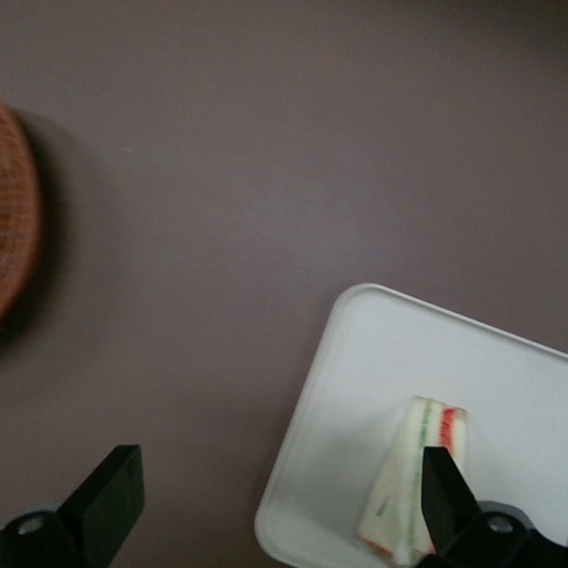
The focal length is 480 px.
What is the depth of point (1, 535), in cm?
10.1
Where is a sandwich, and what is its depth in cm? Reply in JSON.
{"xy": [398, 484], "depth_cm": 37.0}
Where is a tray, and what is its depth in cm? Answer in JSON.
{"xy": [563, 404], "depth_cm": 42.4}
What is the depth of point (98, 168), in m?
0.455
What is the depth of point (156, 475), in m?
0.443
